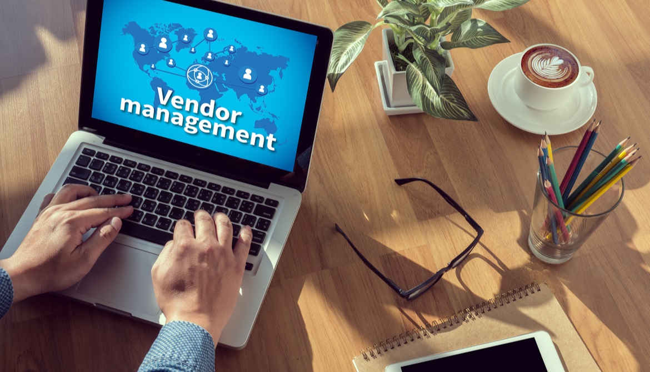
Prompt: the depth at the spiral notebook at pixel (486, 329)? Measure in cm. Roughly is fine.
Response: Around 103 centimeters.

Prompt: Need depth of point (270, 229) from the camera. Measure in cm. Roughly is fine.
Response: About 107 centimeters from the camera.

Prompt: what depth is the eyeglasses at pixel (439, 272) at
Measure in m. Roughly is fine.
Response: Estimated at 1.05 meters.

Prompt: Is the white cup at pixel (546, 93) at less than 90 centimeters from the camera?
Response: Nope

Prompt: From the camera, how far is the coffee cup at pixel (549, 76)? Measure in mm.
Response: Somewhere near 1136 millimeters.

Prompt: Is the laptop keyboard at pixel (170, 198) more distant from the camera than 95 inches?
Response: Nope

